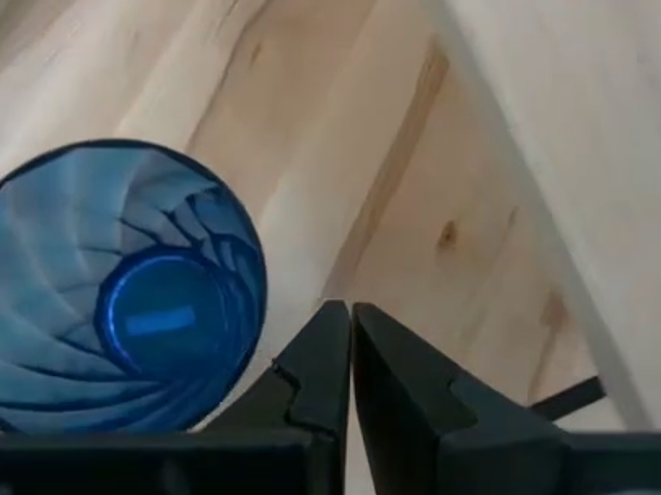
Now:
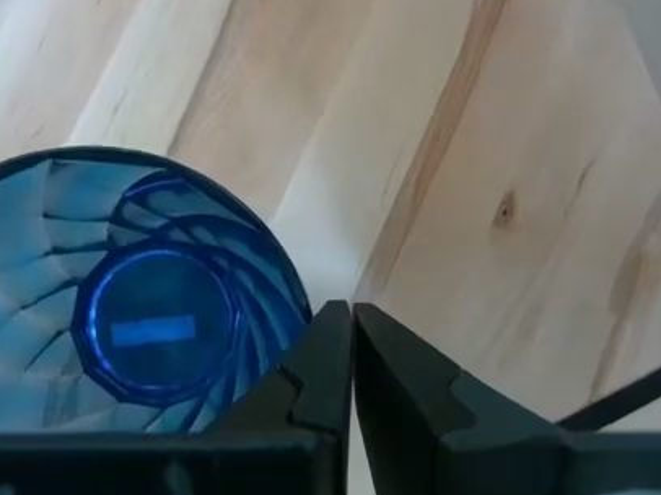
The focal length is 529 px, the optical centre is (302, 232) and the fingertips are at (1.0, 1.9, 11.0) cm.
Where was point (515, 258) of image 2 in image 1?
[458, 274]
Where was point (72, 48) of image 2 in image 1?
[100, 101]
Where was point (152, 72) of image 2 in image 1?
[160, 122]
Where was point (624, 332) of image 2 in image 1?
[556, 345]
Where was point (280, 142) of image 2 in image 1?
[259, 179]
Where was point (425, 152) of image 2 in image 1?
[377, 190]
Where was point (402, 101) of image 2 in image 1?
[360, 149]
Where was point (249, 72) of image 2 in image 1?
[237, 125]
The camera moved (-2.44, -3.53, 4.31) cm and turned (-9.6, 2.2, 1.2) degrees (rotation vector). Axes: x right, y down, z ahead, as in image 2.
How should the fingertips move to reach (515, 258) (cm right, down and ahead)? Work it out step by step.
In image 1: (458, 274)
Lens distortion: small
Corrected for the turn = (458, 274) rotated by (9.6, -2.2, -1.2) degrees = (436, 182)
Shift in x = 436 - 515 = -79 px
Pixels from centre = 436 - 302 = 134 px
Depth = (focal length * move right - pixels from centre * move ahead) / shift = (529 * (-2.44) - 134 * 4.31) / (-79) = (-1290.76 - 577.54) / (-79) = -1868.3 / (-79) = 23.6 cm
Right of the camera = (x - centre x) * depth / focal length = (515 - 302) * 23.6 / 529 = 9.5 cm
Down from the camera = (y - centre y) * depth / focal length = (258 - 232) * 23.6 / 529 = 1.2 cm
From the fingertips = (right, down, depth) - fingertips = (9.5, 1.2, 23.6) - (1.0, 1.9, 11.0) = (8.5, -0.7, 12.6) cm
Would closing now pinch that exact spot? no
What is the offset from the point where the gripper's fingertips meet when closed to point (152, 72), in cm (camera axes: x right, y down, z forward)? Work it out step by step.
In image 1: (160, 122)
Lens distortion: small
Corrected for the turn = (160, 122) rotated by (9.6, -2.2, -1.2) degrees = (127, 27)
Shift in y = 27 - 72 = -45 px
Pixels from centre = 27 - 232 = -205 px
Depth = (focal length * move down - pixels from centre * move ahead) / shift = (529 * (-3.53) - (-205) * 4.31) / (-45) = (-1867.37 - (-883.55)) / (-45) = -983.82 / (-45) = 21.9 cm
Right of the camera = (x - centre x) * depth / focal length = (152 - 302) * 21.9 / 529 = -6.2 cm
Down from the camera = (y - centre y) * depth / focal length = (72 - 232) * 21.9 / 529 = -6.6 cm
From the fingertips = (right, down, depth) - fingertips = (-6.2, -6.6, 21.9) - (1.0, 1.9, 11.0) = (-7.2, -8.5, 10.9) cm
Would closing now pinch that exact spot? no
